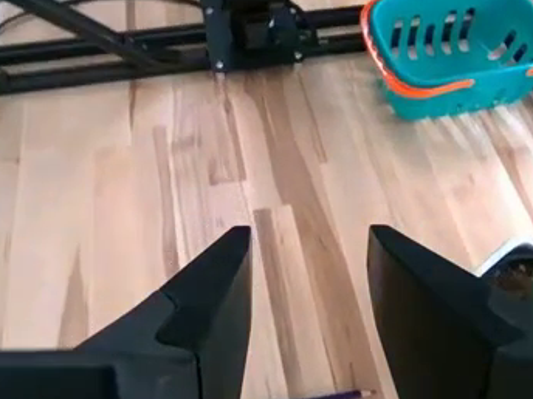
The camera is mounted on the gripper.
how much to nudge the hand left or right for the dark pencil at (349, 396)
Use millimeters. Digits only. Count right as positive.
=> +65
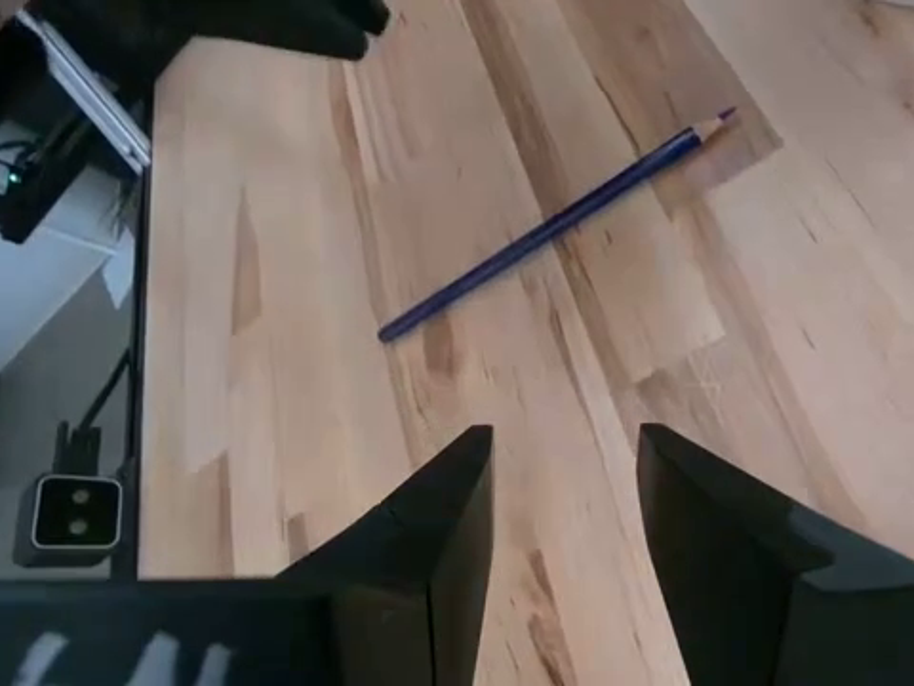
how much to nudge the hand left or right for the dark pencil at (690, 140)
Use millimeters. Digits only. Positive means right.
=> +53
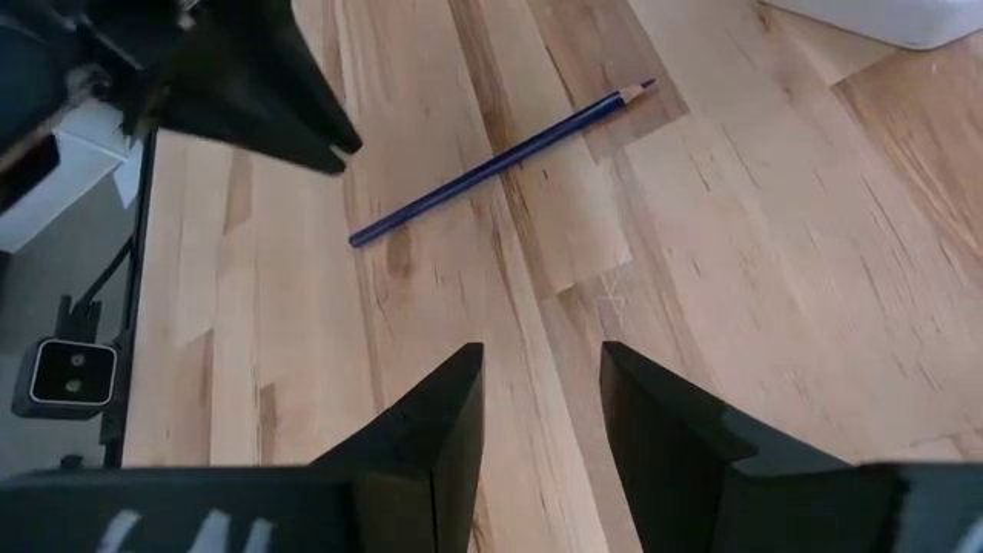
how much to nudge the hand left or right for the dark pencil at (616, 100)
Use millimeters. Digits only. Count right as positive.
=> +41
